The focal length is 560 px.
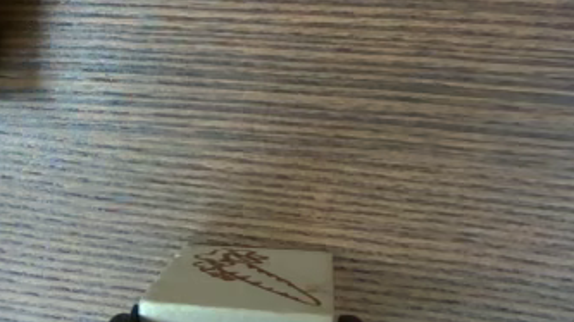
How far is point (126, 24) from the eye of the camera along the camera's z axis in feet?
0.362

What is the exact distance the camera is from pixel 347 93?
0.110 m

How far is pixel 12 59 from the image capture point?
113mm

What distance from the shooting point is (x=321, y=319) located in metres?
0.084

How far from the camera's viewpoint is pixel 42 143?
4.52 inches

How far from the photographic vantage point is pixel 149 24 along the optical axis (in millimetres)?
110

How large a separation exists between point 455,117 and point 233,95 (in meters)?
0.043

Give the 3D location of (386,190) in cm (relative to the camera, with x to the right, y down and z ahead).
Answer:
(1.9, 0.6, 11.1)

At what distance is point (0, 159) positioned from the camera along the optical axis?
11.6cm

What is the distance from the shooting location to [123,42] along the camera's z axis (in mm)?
111

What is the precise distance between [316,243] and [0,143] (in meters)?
0.070

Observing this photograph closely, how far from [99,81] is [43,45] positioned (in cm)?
1.4

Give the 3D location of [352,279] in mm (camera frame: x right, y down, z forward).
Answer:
(13, 24, 114)

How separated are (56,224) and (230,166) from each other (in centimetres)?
4.1

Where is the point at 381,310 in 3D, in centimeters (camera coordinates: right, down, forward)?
(1.9, 3.0, 11.5)

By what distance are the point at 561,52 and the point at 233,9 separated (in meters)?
0.062

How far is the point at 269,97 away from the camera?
11.1cm

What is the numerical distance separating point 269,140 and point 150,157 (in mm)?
25
